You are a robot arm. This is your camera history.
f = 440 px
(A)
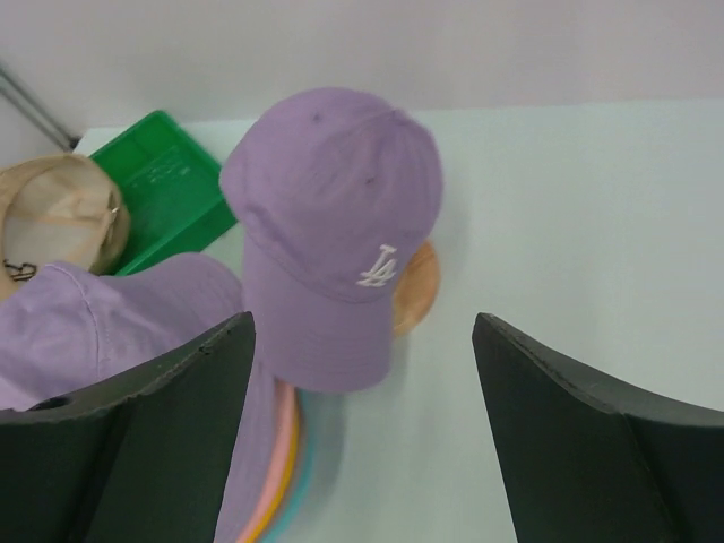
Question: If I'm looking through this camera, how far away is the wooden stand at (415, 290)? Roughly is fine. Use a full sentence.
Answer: The range from the camera to the wooden stand at (415, 290) is 47 centimeters.

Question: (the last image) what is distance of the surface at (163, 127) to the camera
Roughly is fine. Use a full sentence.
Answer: Along the camera's viewing axis, the surface at (163, 127) is 67 centimeters out.

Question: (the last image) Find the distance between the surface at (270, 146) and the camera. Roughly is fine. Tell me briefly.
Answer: The camera depth at the surface at (270, 146) is 32 centimeters.

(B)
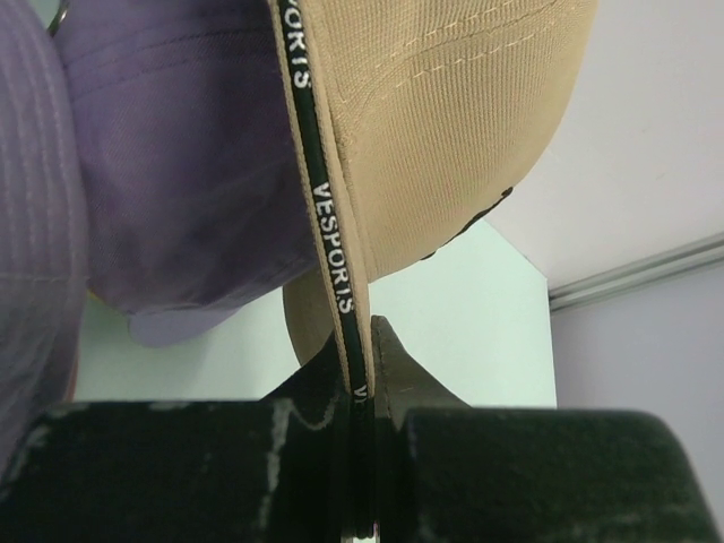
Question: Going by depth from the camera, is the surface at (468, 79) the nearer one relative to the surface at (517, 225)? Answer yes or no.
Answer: yes

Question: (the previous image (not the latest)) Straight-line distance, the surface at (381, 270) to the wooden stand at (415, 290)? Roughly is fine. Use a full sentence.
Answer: Measured point to point, the surface at (381, 270) and the wooden stand at (415, 290) are 14 centimeters apart.

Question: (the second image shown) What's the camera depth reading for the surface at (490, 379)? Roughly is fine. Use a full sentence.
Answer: The distance between the lens and the surface at (490, 379) is 50 centimeters.

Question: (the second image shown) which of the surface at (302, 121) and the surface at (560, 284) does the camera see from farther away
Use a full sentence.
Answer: Seen from the camera, of the surface at (302, 121) and the surface at (560, 284) the further one is the surface at (560, 284).

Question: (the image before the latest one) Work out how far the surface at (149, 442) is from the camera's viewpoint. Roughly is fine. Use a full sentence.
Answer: Measured from the camera, the surface at (149, 442) is 8 centimeters away.

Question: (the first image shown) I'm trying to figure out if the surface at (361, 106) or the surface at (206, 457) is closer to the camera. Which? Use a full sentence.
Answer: Of the surface at (361, 106) and the surface at (206, 457), the camera is closer to the surface at (206, 457).

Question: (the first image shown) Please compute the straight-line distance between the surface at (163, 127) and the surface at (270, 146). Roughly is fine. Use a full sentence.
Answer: The Euclidean distance from the surface at (163, 127) to the surface at (270, 146) measures 45 centimeters.

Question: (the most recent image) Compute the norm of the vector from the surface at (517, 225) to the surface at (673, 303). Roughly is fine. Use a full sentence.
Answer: Going straight from the surface at (517, 225) to the surface at (673, 303) covers 24 centimeters.

